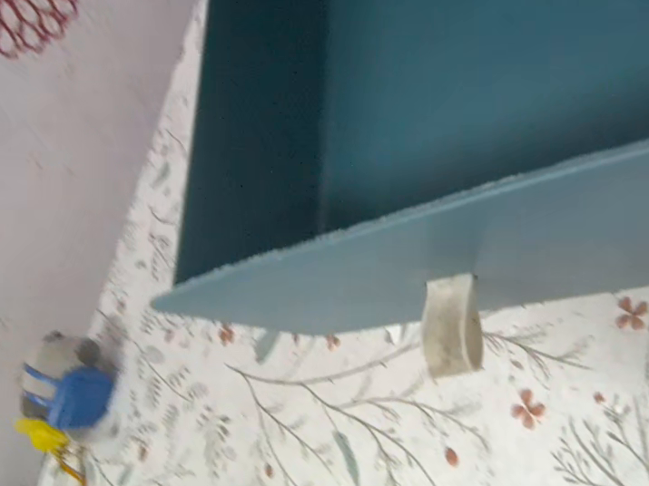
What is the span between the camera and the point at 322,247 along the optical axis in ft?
0.460

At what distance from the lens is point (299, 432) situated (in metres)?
0.344

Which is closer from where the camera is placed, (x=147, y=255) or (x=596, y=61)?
(x=596, y=61)

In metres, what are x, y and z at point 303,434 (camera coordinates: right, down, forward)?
(-0.009, 0.099, 0.342)

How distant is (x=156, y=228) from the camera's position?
0.562 metres

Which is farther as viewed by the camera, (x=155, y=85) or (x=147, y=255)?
(x=155, y=85)

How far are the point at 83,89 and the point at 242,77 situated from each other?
512 millimetres

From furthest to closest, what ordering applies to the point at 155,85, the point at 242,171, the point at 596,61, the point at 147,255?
the point at 155,85 > the point at 147,255 > the point at 242,171 > the point at 596,61

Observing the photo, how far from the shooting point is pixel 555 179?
0.100m

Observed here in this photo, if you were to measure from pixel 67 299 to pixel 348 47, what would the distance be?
53.8 centimetres

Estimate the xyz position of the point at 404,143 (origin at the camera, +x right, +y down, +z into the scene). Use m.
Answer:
(0.032, -0.035, 0.230)

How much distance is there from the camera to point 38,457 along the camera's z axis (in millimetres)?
696

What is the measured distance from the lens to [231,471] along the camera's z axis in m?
0.382

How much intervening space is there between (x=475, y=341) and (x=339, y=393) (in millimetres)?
197

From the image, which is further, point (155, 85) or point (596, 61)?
point (155, 85)

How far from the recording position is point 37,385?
520 mm

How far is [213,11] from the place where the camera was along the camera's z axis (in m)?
0.231

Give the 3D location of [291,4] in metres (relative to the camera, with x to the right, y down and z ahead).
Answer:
(-0.012, -0.091, 0.255)

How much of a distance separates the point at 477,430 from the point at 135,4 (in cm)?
62.0

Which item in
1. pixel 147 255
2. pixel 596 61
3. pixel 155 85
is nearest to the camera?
pixel 596 61

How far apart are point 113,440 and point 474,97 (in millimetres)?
421

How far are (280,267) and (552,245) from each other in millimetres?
65

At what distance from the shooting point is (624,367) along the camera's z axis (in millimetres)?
215
